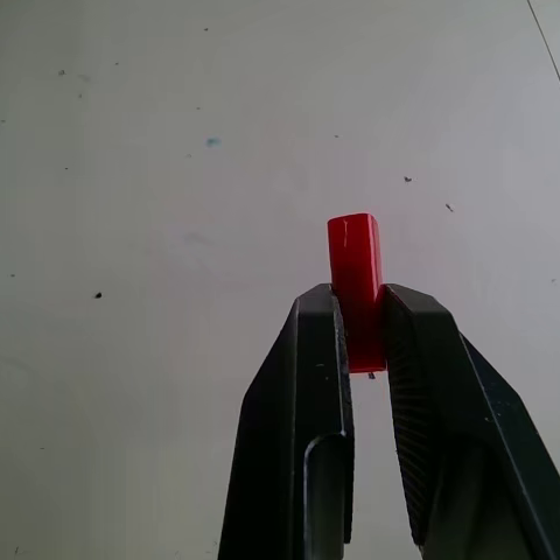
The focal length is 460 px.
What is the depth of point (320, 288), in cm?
9.5
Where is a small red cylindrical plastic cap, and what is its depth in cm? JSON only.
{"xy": [351, 233], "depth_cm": 9.6}
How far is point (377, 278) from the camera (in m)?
0.096
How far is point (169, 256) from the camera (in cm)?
17.7
